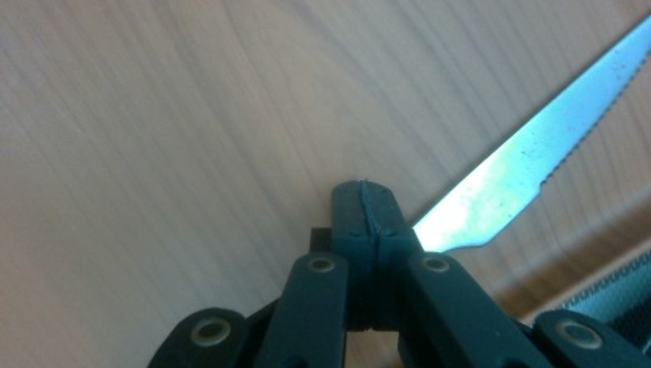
The range from the camera to the spot at pixel (431, 173) is 4.4 inches.
The distance between the lens and the spot at pixel (158, 13) is 4.2 inches.
As the crow flies, the spot at pixel (463, 115) to the serrated steel knife blade at (528, 157) is 1.0 inches.
Relative to the camera, the spot at pixel (185, 209) sits at a depth of 4.4 inches.
The estimated depth of the spot at pixel (157, 254) from the camera is 4.4 inches.
Relative to the camera, the serrated steel knife blade at (528, 157) sits at a depth of 4.3 inches.
Looking through the camera, the spot at pixel (49, 122) is about 4.3 inches away.
Relative to the camera, the spot at pixel (595, 90) sits at a depth of 4.2 inches.
